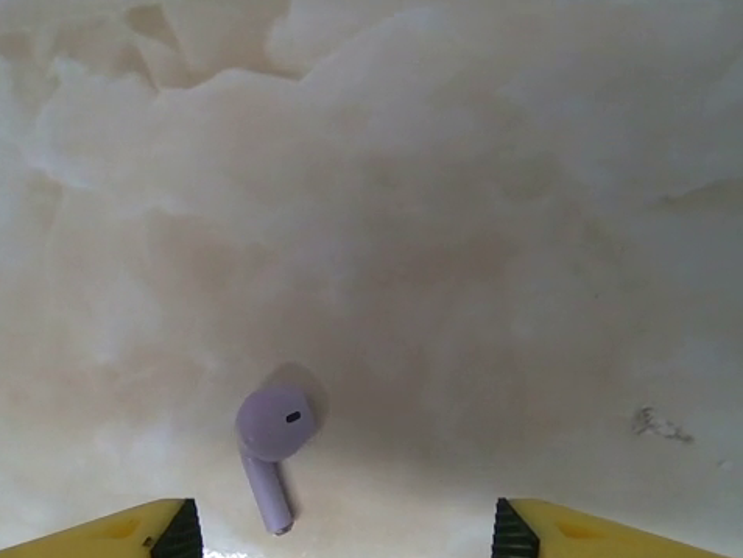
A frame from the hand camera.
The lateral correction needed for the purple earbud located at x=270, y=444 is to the left.
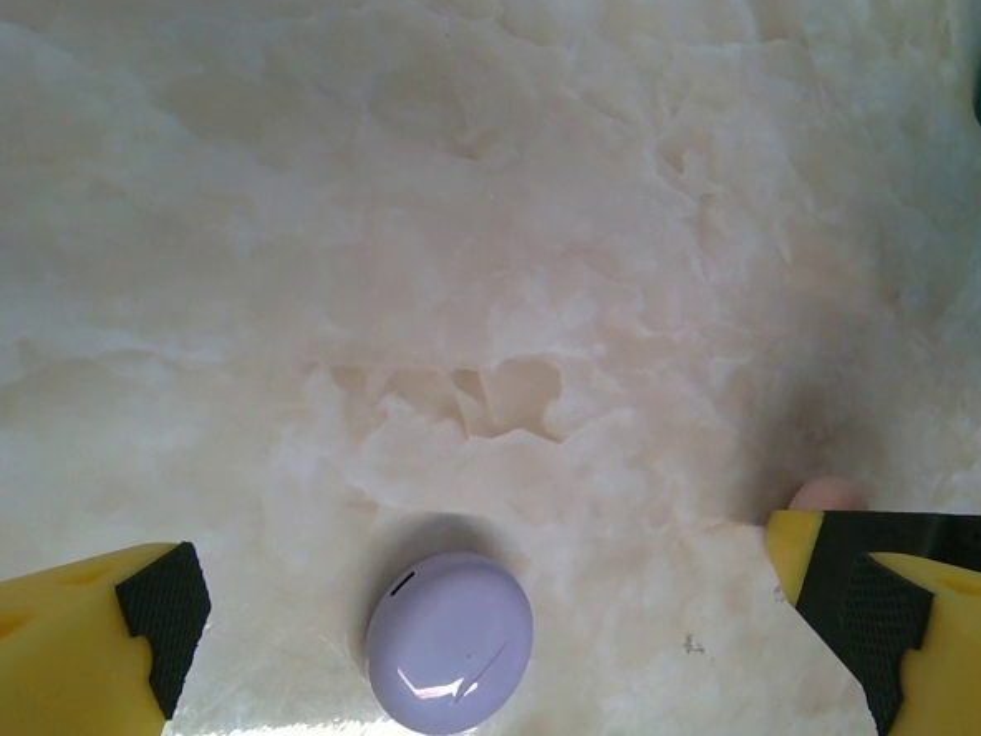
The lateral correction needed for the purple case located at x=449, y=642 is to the left.
